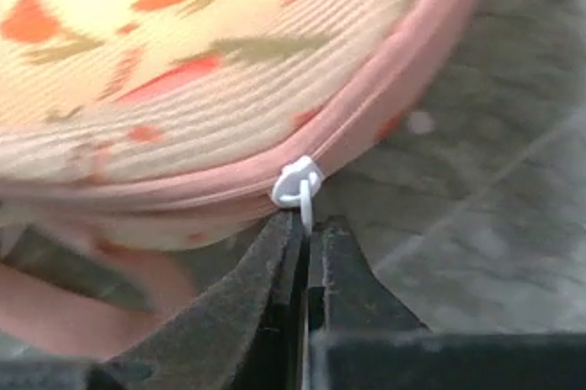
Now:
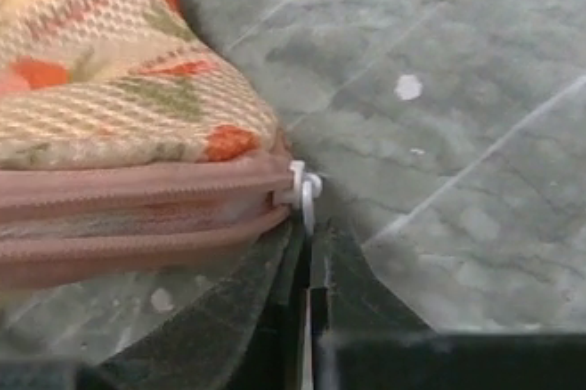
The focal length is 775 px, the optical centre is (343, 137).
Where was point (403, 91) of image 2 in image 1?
[415, 126]
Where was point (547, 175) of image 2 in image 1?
[549, 198]
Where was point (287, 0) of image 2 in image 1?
hidden
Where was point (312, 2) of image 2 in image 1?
hidden
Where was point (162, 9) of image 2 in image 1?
hidden
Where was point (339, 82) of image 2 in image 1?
hidden
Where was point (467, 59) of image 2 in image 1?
[474, 98]
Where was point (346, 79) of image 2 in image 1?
hidden
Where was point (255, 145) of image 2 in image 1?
moved
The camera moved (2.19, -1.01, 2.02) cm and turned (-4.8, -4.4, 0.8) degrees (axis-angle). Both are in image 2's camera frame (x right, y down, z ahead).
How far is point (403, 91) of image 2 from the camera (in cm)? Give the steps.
Same point in image 1: (415, 126)
Lens distortion: small
Corrected for the turn = (415, 126) rotated by (4.8, 4.4, -0.8) degrees = (475, 59)
Disparity in x = 475 - 403 = 72 px
Pixels from centre = 475 - 343 = 132 px
Depth = (focal length * move right - pixels from centre * move ahead) / disparity = (775 * 2.19 - 132 * 2.02) / 72 = (1697.25 - 266.64) / 72 = 1430.61 / 72 = 19.9 cm
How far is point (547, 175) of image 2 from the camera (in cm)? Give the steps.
Same point in image 1: (549, 198)
Lens distortion: small
Corrected for the turn = (549, 198) rotated by (4.8, 4.4, -0.8) degrees = (614, 130)
Disparity in x = 614 - 547 = 67 px
Pixels from centre = 614 - 343 = 271 px
Depth = (focal length * move right - pixels from centre * move ahead) / disparity = (775 * 2.19 - 271 * 2.02) / 67 = (1697.25 - 547.42) / 67 = 1149.83 / 67 = 17.2 cm
